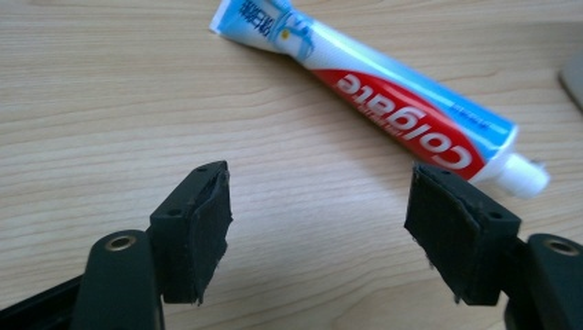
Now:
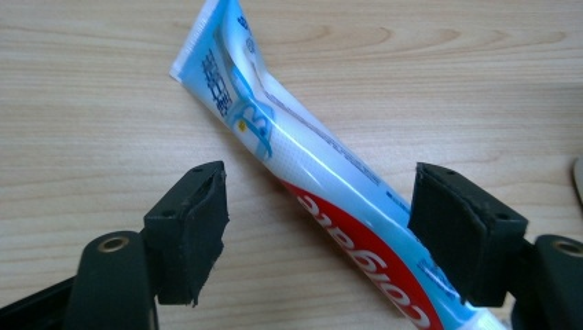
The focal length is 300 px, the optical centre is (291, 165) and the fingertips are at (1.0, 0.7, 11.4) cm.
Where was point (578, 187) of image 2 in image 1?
[568, 89]
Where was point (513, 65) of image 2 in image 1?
[491, 12]
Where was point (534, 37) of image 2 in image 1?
out of view
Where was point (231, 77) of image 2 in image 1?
[271, 1]
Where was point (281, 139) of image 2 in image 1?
[322, 37]
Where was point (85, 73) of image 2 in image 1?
[138, 32]
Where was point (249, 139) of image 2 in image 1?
[292, 43]
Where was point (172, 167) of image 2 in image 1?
[221, 91]
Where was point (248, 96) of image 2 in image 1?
[288, 8]
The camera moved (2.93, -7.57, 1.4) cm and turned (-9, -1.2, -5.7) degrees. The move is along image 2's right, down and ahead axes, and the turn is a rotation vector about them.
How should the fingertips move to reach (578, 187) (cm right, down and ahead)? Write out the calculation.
In image 1: (568, 89)
Lens distortion: small
Without the rotation = (568, 89) rotated by (9, 1.2, 5.7) degrees = (603, 65)
Parallax in y = 65 - 187 = -122 px
Pixels from centre = 65 - 165 = -100 px
Depth = (focal length * move down - pixels from centre * move ahead) / parallax = (300 * (-7.57) - (-100) * 1.4) / (-122) = (-2271 - (-140)) / (-122) = -2131 / (-122) = 17.5 cm
Right of the camera ≈ 16.9 cm
Down from the camera ≈ 1.3 cm
Offset = (right, down, depth) - fingertips = (16.9, 1.3, 17.5) - (1.0, 0.7, 11.4) = (15.9, 0.6, 6.1) cm
Would the fingertips close on that exact spot? no
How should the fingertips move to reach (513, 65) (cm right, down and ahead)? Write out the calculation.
In image 1: (491, 12)
Lens distortion: small
Without the rotation = (491, 12) rotated by (9, 1.2, 5.7) degrees = (539, -32)
Parallax in y = -32 - 65 = -97 px
Pixels from centre = -32 - 165 = -197 px
Depth = (focal length * move down - pixels from centre * move ahead) / parallax = (300 * (-7.57) - (-197) * 1.4) / (-97) = (-2271 - (-275.8)) / (-97) = -1995.2 / (-97) = 20.6 cm
Right of the camera ≈ 15.5 cm
Down from the camera ≈ -6.9 cm
Offset = (right, down, depth) - fingertips = (15.5, -6.9, 20.6) - (1.0, 0.7, 11.4) = (14.5, -7.6, 9.2) cm
Would the fingertips close on that exact spot? no
